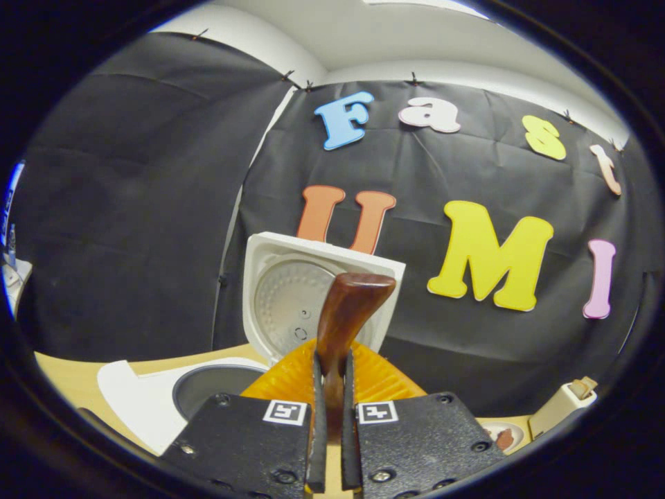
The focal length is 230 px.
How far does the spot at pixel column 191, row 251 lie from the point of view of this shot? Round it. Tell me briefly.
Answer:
Estimated at 58 centimeters.
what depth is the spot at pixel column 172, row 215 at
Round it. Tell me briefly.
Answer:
The depth is 56 centimeters.
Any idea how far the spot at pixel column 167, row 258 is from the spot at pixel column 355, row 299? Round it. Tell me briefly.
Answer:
~70 centimeters
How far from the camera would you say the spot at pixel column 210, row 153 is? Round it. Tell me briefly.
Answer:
Close to 60 centimeters.
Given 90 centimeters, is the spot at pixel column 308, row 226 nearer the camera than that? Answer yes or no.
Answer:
Yes.
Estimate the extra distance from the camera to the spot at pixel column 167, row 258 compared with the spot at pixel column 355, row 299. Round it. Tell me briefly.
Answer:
Close to 47 centimeters.
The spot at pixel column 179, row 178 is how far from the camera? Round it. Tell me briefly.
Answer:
Somewhere near 56 centimeters.
